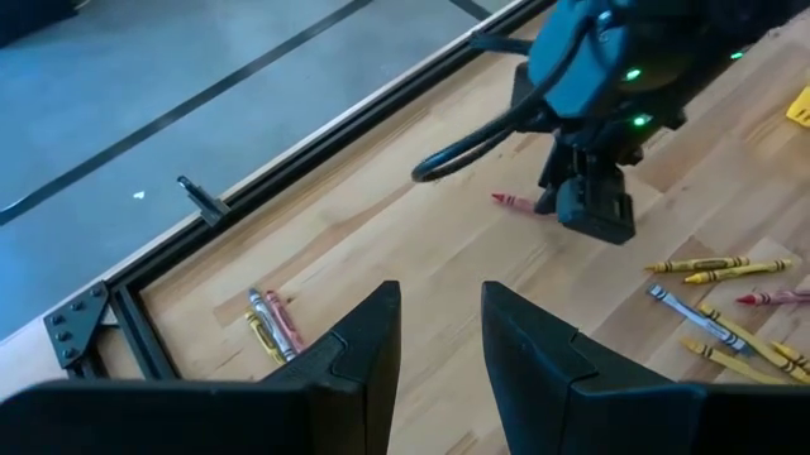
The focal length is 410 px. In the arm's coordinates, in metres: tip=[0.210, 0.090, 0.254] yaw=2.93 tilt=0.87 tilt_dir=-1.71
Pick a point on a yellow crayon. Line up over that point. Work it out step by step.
Yellow crayon: pixel (780, 264)
Going straight down, the gripper lands at: (447, 411)
Gap right in the picture ≈ 0.302 m
Gap up in the picture ≈ 0.116 m
Picture right, in the arm's axes = (cos(yaw), sin(yaw)) = (cos(2.93), sin(2.93)) = (-0.978, 0.210)
Picture up, in the arm's axes = (-sin(yaw), cos(yaw)) = (-0.210, -0.978)
Move = gap right × picture right + gap up × picture up = 0.302 × (-0.978, 0.210) + 0.116 × (-0.210, -0.978) = (-0.320, -0.050) m
Target = tip + move = (0.210, 0.090) + (-0.320, -0.050) = (-0.110, 0.040) m
Length of the move = √((-0.320)² + (-0.050)²) = 0.324 m
Already lined up (within 0.02 m)? 0.324 ≥ 0.02, so no
